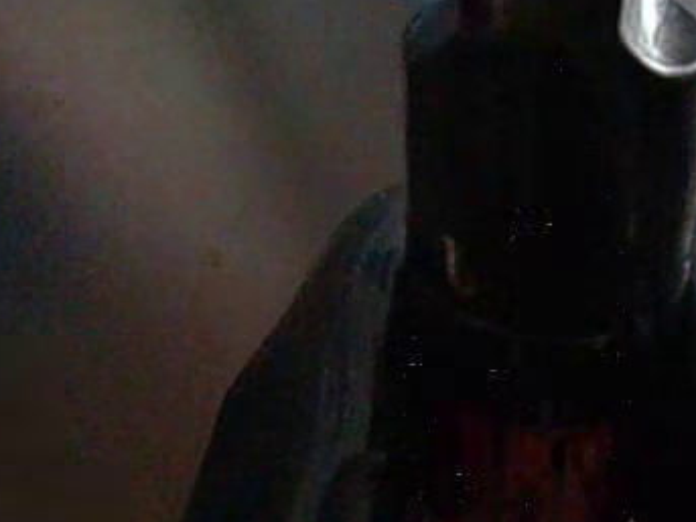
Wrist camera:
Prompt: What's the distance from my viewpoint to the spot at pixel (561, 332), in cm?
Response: 6.5

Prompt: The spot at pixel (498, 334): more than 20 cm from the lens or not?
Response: no

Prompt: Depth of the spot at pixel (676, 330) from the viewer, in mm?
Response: 66

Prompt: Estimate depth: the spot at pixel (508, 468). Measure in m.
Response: 0.074

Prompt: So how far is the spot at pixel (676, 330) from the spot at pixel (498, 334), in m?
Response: 0.015

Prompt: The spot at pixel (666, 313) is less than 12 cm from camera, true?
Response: yes

